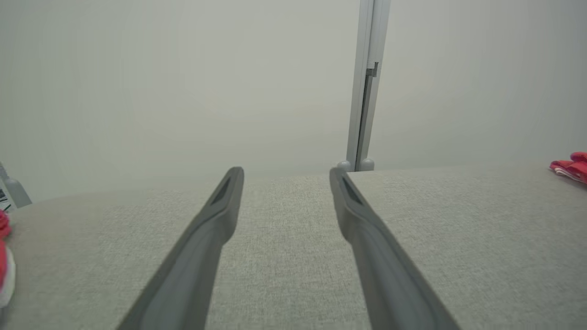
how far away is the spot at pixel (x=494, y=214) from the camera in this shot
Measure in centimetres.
Its depth is about 23.5 cm.
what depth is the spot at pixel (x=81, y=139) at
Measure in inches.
Around 21.8 in.
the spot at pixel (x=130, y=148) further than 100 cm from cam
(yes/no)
no
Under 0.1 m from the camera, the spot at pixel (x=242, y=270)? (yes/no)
no
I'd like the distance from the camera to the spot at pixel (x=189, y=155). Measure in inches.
I'd say 23.5 in.
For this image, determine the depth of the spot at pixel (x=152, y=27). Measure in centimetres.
Roughly 46.0 cm from the viewpoint.
